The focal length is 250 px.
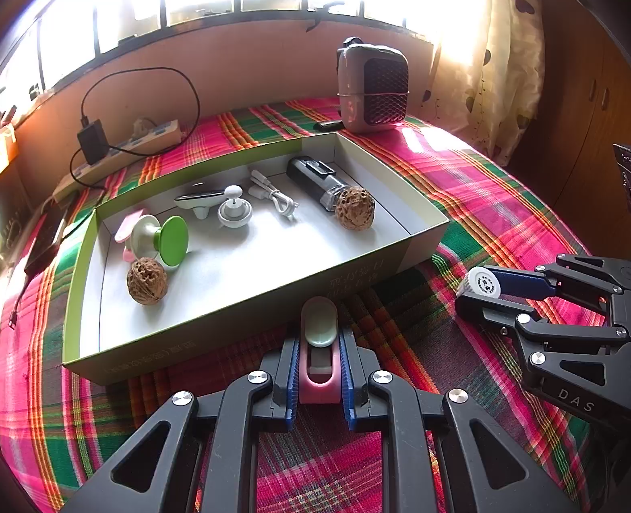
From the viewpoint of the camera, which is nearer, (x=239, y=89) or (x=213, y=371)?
(x=213, y=371)

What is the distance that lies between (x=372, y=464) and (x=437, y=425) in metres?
0.05

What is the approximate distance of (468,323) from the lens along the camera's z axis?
0.13 meters

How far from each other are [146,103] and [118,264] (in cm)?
37.5

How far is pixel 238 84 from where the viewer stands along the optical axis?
38.8 centimetres

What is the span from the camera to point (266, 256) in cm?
16.2

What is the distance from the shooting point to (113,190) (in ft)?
0.78

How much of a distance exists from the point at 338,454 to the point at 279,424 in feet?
0.16

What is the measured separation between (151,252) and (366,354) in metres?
0.15

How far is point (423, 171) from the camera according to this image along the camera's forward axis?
25.3 cm

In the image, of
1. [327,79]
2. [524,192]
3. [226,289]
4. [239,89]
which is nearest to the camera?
[226,289]

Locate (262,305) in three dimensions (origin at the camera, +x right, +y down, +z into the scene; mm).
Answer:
(-23, 21, 106)

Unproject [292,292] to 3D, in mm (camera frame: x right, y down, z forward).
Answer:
(-10, 16, 110)

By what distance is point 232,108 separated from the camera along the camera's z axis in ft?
1.38

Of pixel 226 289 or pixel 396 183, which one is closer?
pixel 226 289

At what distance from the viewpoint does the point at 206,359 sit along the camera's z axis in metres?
0.12

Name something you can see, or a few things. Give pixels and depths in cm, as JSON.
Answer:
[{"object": "box", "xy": [246, 310], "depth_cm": 10.4}]

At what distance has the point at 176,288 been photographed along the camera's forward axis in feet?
0.47
